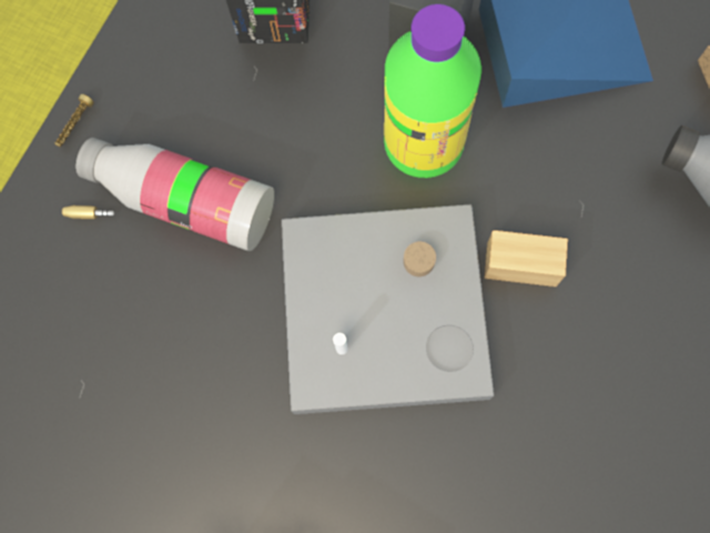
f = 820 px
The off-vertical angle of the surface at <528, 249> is 90°.
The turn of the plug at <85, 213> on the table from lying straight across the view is 3°.
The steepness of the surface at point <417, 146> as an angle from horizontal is 90°.
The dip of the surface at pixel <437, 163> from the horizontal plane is 90°.
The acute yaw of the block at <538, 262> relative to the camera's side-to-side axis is 7°.
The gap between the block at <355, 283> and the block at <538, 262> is 0.6 centimetres.
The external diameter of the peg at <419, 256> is 2.2 centimetres.
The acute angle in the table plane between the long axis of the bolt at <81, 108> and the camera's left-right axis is 63°.
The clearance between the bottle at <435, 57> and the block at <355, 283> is 3.2 centimetres.
